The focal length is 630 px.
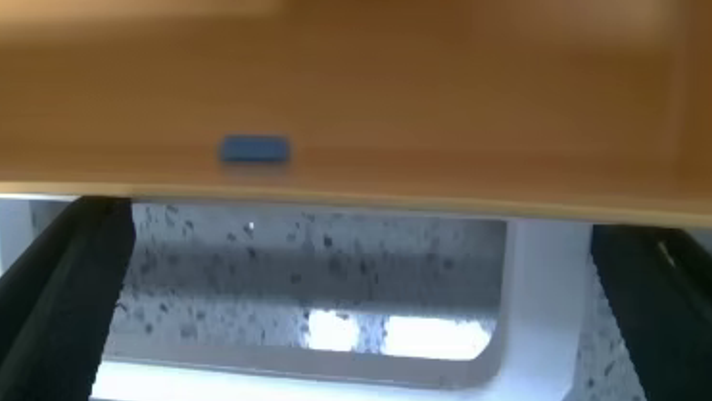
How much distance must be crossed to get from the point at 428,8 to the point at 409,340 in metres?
0.090

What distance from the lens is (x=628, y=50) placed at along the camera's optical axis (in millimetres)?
143

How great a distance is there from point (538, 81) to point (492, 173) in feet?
0.117

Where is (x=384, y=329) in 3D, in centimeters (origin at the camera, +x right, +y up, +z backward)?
(0.8, -3.7, -17.9)

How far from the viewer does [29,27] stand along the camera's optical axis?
15.7cm

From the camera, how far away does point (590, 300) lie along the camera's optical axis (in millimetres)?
171

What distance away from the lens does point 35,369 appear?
76 mm

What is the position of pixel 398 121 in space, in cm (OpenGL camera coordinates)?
(1.0, 1.8, -14.9)

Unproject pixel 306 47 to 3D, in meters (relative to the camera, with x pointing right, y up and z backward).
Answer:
(-0.012, 0.036, -0.150)

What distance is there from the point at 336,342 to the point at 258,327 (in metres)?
0.024

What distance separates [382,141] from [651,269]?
0.221 feet

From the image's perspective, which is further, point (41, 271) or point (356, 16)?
point (356, 16)

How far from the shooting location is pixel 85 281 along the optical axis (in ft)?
0.313

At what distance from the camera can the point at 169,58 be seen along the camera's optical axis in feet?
0.501

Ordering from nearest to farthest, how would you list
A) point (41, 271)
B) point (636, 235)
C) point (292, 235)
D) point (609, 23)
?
point (41, 271) → point (636, 235) → point (609, 23) → point (292, 235)

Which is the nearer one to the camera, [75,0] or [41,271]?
[41,271]

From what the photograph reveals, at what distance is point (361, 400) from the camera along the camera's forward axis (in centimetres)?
14.8

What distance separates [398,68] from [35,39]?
0.093m

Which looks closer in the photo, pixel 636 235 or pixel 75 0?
pixel 636 235

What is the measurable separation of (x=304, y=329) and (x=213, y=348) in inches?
1.31

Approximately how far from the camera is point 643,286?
0.106m

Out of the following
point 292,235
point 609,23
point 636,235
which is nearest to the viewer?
point 636,235

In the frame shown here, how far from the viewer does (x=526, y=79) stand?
146 mm
